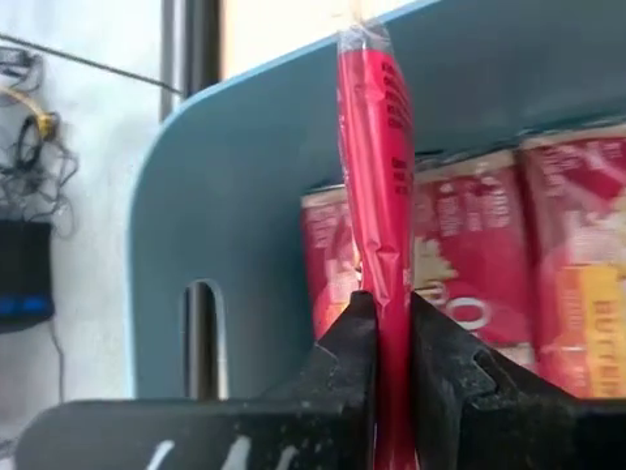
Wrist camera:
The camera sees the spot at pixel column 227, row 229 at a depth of 19.2 centimeters.
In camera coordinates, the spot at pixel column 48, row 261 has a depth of 184.2 centimeters.
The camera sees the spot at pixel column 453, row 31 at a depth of 11.4 centimeters.
